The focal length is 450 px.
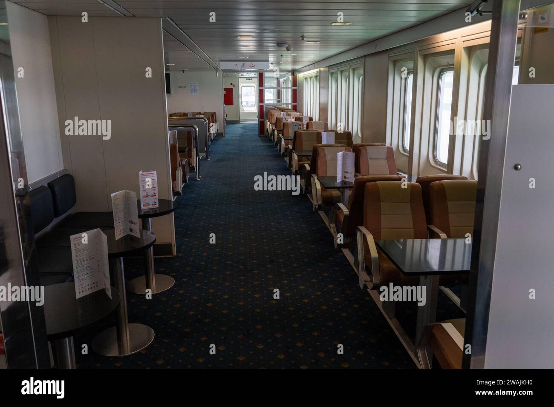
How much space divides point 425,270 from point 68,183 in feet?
12.4

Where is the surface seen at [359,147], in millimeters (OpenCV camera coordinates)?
(1272, -871, 6871)

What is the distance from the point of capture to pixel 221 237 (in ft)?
19.1

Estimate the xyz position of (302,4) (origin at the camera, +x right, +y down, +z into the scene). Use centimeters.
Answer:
(25, -194, 433)

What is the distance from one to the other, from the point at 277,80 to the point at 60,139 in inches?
836

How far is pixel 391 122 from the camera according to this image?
8.20 meters

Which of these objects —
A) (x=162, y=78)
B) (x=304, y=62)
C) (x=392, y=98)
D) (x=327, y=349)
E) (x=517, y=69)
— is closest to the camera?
(x=517, y=69)

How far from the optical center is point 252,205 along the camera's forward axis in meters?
7.41

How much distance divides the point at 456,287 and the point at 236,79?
23283mm

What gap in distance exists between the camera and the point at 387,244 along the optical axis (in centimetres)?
310

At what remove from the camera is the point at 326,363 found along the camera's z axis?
10.2ft

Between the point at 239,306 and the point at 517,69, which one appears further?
the point at 239,306

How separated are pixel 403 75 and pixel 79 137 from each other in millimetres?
5479

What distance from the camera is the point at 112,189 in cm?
506

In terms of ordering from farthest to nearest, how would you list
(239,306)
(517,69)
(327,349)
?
(239,306), (327,349), (517,69)

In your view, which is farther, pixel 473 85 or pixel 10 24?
pixel 473 85

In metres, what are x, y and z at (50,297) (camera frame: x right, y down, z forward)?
(-1.17, 0.49, 2.30)

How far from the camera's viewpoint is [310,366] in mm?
3070

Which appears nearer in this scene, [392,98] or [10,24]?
[10,24]

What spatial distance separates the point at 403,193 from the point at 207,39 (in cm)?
494

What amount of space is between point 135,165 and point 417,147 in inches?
162

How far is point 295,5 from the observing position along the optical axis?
4.43 m

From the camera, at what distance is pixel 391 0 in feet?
13.7
